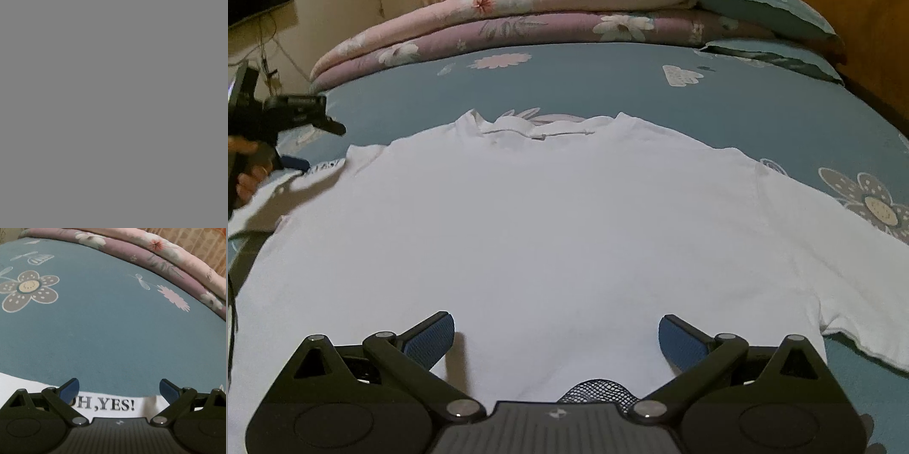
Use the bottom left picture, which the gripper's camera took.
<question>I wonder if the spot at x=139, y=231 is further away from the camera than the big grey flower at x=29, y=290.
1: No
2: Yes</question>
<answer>2</answer>
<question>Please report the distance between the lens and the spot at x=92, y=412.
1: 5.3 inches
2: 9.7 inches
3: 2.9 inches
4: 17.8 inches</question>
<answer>1</answer>
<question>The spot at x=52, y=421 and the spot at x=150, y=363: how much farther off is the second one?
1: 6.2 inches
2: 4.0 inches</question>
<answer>1</answer>
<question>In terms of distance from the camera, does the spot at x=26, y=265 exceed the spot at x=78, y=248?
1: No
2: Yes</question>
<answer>1</answer>
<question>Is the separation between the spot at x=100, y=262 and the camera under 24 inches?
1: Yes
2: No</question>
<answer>1</answer>
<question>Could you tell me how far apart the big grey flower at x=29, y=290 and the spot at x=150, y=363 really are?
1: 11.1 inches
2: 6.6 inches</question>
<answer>1</answer>
